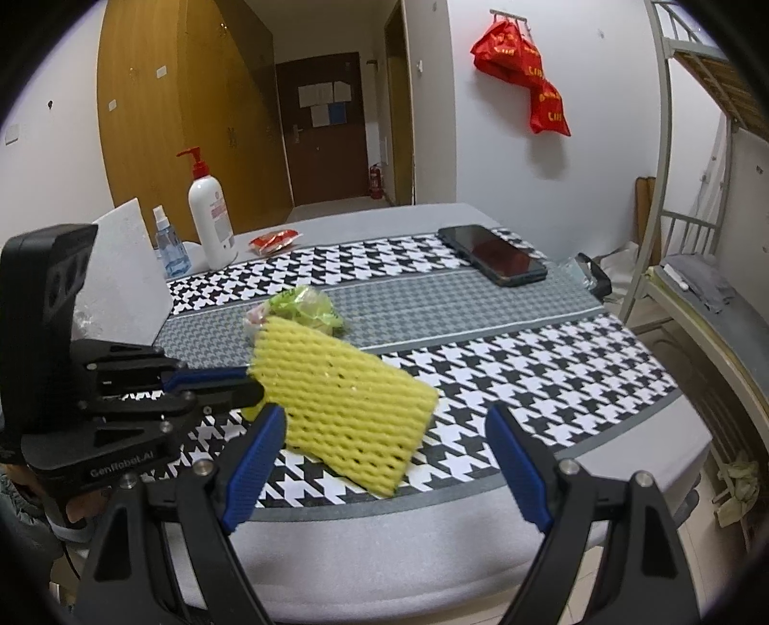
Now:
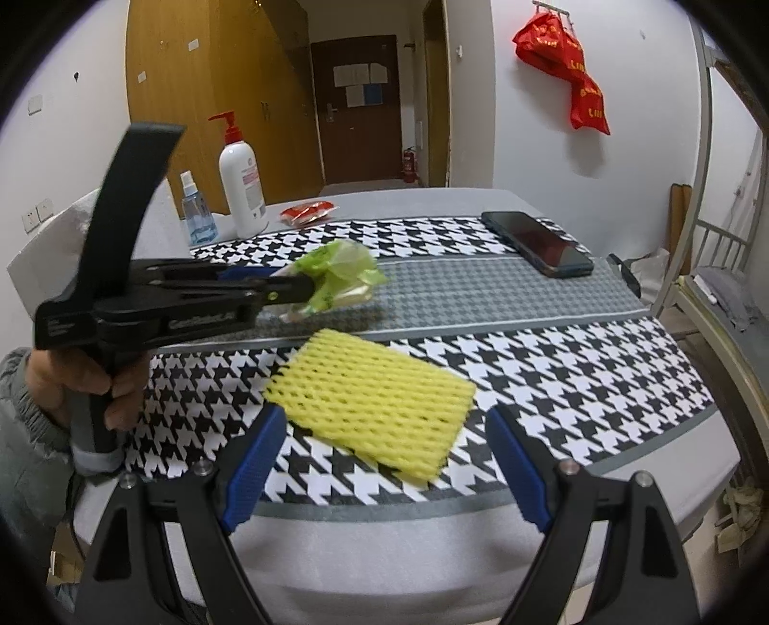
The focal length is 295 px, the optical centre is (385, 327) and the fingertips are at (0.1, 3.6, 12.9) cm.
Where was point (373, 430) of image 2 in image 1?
[338, 440]
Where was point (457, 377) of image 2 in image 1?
[410, 388]
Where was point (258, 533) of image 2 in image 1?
[247, 537]
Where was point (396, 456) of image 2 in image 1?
[360, 462]
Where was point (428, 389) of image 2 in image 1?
[383, 401]
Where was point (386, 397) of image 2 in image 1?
[347, 410]
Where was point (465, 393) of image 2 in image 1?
[422, 400]
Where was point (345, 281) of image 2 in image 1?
[307, 319]
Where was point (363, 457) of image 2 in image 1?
[331, 464]
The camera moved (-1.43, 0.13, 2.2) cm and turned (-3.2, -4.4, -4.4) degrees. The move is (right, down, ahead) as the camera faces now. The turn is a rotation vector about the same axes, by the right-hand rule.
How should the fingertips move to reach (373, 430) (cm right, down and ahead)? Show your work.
Same point in image 1: (338, 440)
Lens distortion: too large to triangulate
Depth by eye ≈ 14.5 cm
Right of the camera ≈ -0.6 cm
Down from the camera ≈ 5.3 cm
Offset = (right, down, depth) − fingertips = (-0.6, 5.3, 14.5) − (0.1, 3.6, 12.9) = (-0.7, 1.7, 1.6) cm
Is that point where the fingertips would close? no
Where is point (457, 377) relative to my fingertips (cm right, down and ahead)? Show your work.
Same point in image 1: (410, 388)
Lens distortion: too large to triangulate
Depth by eye ≈ 16.7 cm
Right of the camera = (x − centre x) × depth ÷ focal length = (457 − 385) × 16.7 ÷ 295 = 4.1 cm
Down from the camera = (y − centre y) × depth ÷ focal length = (377 − 327) × 16.7 ÷ 295 = 2.8 cm
Offset = (right, down, depth) − fingertips = (4.1, 2.8, 16.7) − (0.1, 3.6, 12.9) = (4.0, -0.8, 3.8) cm
Is that point where the fingertips would close? no
